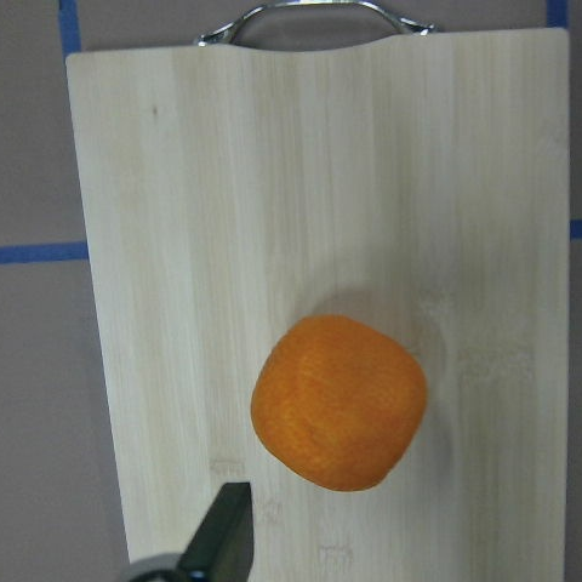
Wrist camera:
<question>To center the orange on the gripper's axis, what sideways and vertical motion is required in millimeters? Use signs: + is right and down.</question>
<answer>-27, -9</answer>
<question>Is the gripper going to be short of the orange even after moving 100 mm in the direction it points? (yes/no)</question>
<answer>no</answer>
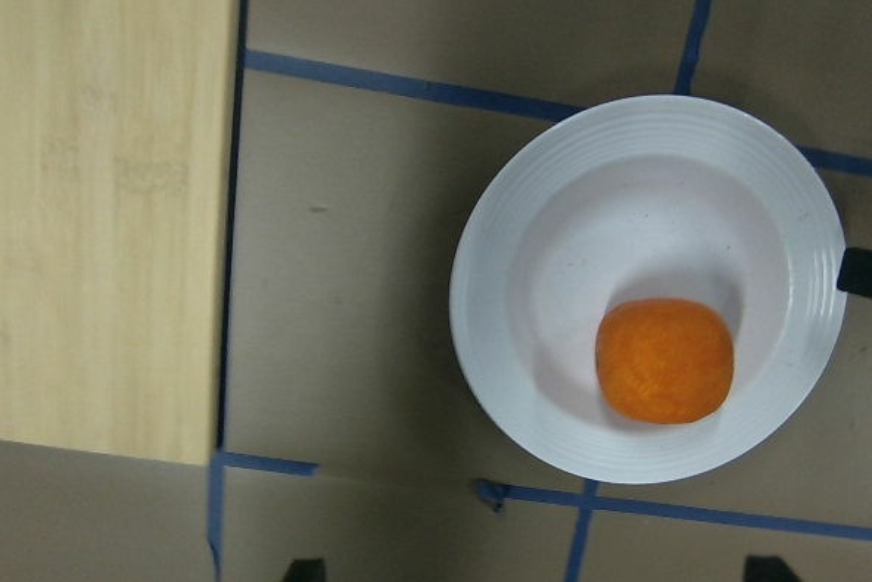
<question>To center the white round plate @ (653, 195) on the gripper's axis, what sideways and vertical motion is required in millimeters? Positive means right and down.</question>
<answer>85, -108</answer>
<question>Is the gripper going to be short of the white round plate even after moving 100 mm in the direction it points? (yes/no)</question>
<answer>yes</answer>
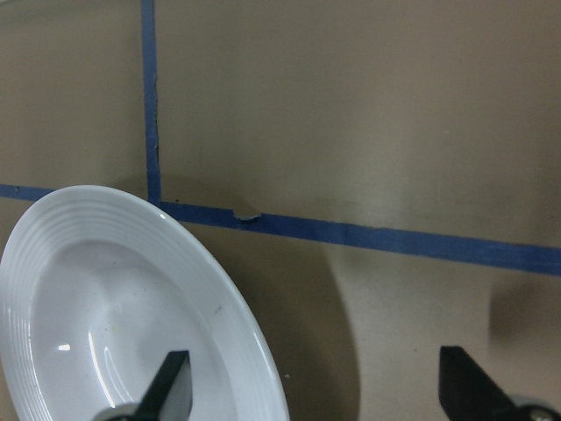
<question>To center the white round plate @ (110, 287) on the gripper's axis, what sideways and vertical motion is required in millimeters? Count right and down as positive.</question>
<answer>-117, -1</answer>
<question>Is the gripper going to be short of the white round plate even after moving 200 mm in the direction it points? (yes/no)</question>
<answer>no</answer>
